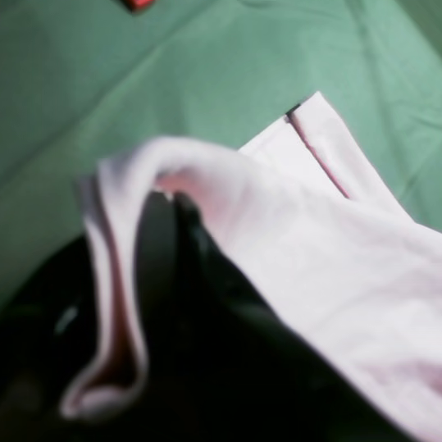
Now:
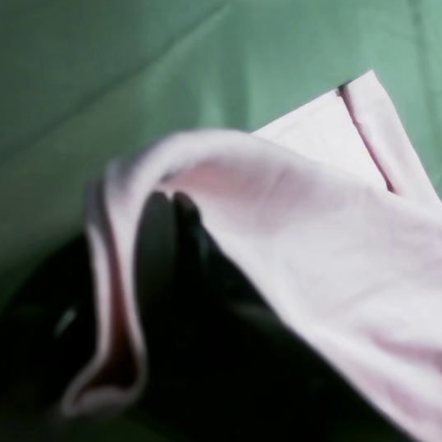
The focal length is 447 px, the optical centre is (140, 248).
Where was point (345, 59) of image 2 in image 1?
[290, 83]
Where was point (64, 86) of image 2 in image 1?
out of view
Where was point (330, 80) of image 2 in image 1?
[277, 108]
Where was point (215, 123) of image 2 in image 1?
hidden
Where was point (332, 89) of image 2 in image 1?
[280, 117]
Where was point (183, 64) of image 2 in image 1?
[116, 114]
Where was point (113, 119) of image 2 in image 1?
[46, 181]
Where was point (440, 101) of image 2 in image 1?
[396, 111]
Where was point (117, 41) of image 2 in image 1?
[45, 101]
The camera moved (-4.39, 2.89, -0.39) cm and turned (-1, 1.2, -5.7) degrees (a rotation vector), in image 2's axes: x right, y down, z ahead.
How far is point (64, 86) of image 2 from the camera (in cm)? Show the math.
In image 1: out of view, so can't triangulate
Depth by eye ≈ 27.6 cm
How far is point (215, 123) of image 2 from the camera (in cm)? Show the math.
In image 1: hidden, so can't triangulate
Depth by eye ≈ 31.6 cm
